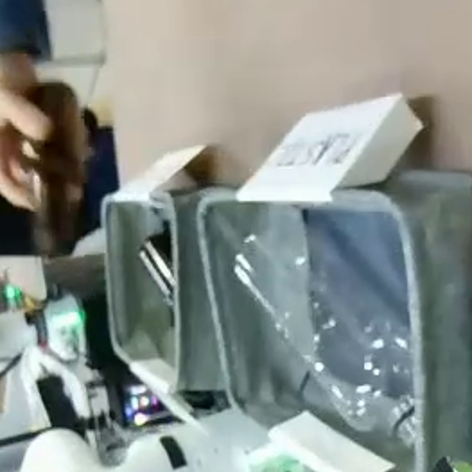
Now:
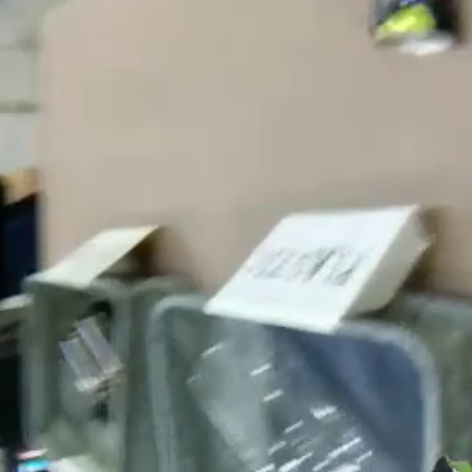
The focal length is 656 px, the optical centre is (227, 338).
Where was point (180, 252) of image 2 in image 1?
[230, 167]
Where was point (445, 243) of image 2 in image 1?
[438, 128]
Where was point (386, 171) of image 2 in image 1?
[387, 66]
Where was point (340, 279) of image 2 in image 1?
[339, 157]
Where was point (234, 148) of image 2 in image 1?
[265, 62]
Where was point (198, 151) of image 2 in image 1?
[237, 69]
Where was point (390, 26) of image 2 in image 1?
out of view
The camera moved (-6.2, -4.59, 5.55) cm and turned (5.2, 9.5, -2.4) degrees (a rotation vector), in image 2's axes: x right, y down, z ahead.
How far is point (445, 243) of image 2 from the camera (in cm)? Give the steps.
Same point in image 1: (438, 128)
Lens distortion: too large to triangulate
Estimated depth: about 42.0 cm
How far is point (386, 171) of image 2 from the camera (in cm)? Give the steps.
Same point in image 1: (387, 66)
Lens distortion: too large to triangulate
Estimated depth: about 45.0 cm
